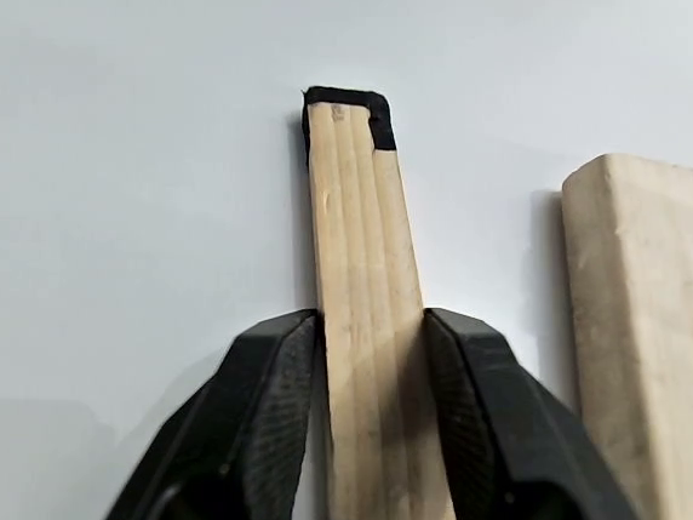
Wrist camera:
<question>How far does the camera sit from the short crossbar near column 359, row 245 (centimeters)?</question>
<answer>~10.5 cm.</answer>
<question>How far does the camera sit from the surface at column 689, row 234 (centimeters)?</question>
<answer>~10.9 cm.</answer>
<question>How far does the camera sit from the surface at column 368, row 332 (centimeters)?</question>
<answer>~8.8 cm.</answer>
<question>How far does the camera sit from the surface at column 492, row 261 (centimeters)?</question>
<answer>~12.0 cm.</answer>
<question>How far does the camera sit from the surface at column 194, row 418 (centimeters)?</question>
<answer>~5.8 cm.</answer>
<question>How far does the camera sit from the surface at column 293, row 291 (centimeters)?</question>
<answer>~10.8 cm.</answer>
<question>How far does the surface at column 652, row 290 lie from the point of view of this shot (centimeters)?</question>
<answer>~9.8 cm.</answer>
